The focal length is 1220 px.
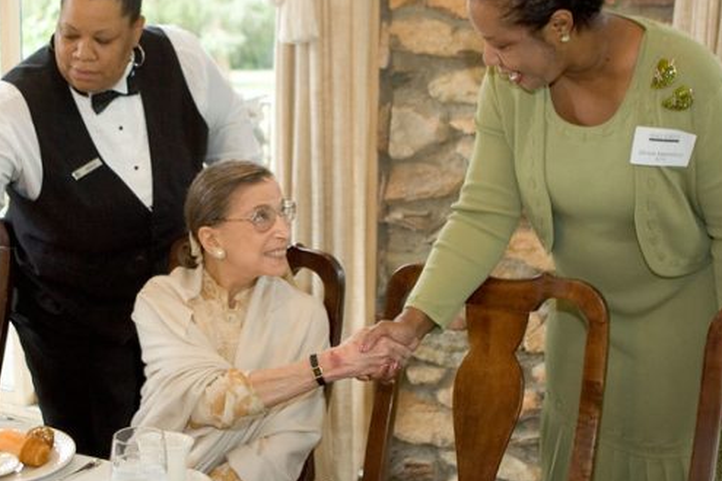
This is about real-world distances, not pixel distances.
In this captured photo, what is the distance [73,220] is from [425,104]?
118 cm

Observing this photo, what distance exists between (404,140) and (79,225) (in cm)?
114

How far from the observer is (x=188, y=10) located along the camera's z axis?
12.7ft

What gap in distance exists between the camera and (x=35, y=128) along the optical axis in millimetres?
2374

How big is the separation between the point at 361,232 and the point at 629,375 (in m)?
1.23

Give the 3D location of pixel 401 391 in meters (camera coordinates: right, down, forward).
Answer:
(0.11, 0.42, 3.41)

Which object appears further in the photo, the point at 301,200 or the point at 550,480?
the point at 301,200

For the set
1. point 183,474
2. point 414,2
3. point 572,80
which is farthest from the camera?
point 414,2

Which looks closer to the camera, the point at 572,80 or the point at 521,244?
the point at 572,80

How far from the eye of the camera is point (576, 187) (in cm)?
212

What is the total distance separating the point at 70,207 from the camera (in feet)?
7.99

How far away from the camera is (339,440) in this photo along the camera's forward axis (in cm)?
344

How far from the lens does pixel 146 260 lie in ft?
8.29

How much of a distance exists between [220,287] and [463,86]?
1185 mm

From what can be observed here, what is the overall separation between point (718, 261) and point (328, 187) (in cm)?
145

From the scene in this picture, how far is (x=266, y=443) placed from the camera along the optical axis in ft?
7.28

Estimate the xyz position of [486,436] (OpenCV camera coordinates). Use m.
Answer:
(0.21, 0.32, 2.05)

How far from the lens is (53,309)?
253 centimetres

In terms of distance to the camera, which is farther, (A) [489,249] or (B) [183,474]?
(A) [489,249]

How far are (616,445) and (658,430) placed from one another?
0.08 meters

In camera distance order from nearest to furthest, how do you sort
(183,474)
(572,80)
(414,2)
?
(183,474), (572,80), (414,2)

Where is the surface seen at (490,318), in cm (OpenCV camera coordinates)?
(22, 13, 211)

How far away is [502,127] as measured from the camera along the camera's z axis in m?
2.22
